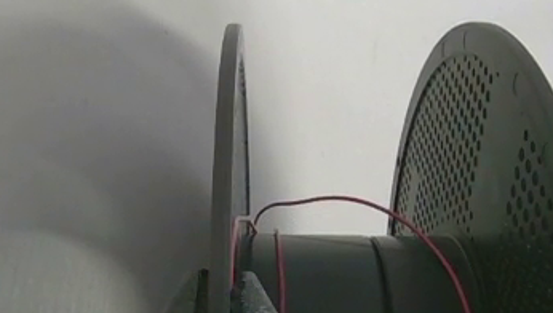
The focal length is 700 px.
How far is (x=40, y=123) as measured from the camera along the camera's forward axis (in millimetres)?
222

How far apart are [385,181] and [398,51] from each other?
7.8cm

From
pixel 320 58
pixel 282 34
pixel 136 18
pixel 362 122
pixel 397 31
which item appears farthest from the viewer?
pixel 397 31

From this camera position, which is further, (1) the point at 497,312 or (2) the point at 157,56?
(2) the point at 157,56

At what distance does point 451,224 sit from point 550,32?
52.8 cm

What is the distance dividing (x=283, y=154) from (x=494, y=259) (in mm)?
172

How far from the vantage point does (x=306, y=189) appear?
34.0 centimetres

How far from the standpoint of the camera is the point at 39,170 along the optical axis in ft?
0.725

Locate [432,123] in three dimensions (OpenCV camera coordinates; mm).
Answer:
(46, -9, 211)

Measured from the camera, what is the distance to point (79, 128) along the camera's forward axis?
234 millimetres

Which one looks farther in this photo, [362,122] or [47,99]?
[362,122]

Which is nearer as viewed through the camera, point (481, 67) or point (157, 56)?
point (481, 67)

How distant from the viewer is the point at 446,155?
198 mm

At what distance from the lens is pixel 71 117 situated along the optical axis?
0.232 m

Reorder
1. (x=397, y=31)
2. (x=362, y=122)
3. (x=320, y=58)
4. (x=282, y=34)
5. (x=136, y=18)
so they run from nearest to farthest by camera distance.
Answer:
(x=136, y=18) → (x=282, y=34) → (x=320, y=58) → (x=362, y=122) → (x=397, y=31)

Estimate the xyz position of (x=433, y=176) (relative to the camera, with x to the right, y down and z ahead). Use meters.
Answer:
(0.046, 0.006, 0.209)

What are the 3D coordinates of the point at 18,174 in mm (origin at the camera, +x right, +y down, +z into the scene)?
(-82, 6, 214)

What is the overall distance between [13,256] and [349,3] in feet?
0.766

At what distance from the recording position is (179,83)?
273 millimetres

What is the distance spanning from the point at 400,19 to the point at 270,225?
0.570 ft

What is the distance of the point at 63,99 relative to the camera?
22.9 cm

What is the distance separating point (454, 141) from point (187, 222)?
12.1cm

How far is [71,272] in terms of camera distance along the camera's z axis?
22.9 cm
